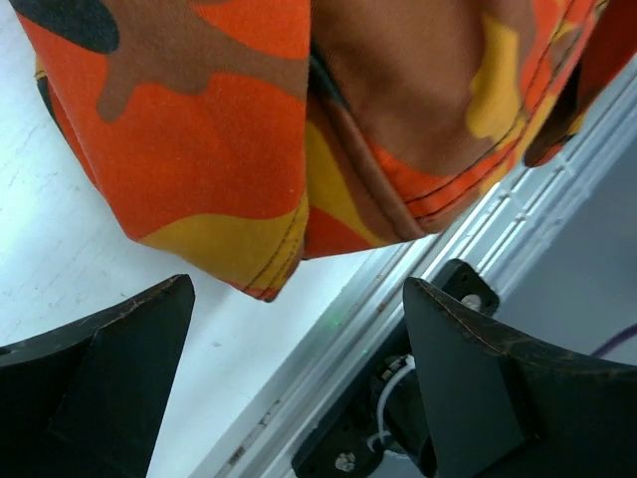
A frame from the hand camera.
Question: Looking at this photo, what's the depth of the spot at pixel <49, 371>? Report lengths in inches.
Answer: roughly 3 in

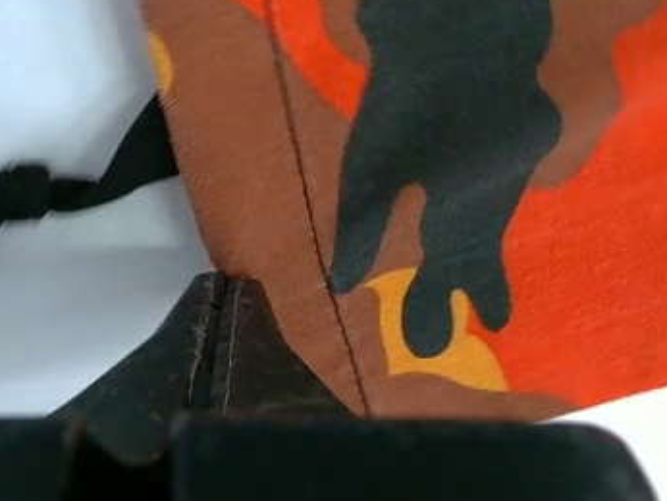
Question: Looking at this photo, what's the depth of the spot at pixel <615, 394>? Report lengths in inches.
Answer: roughly 8 in

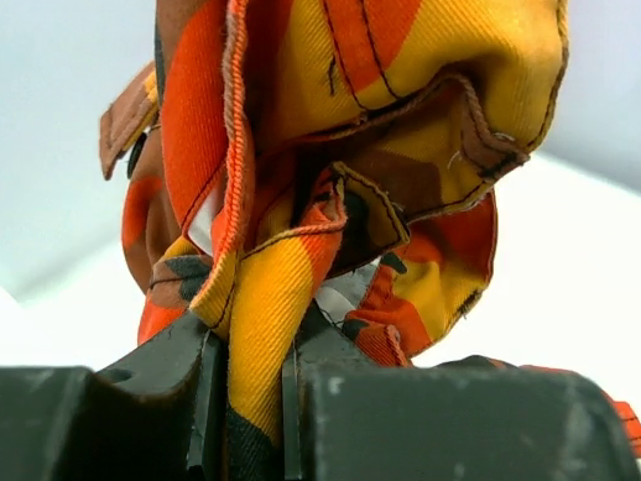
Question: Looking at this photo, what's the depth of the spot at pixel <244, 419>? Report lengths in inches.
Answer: roughly 3 in

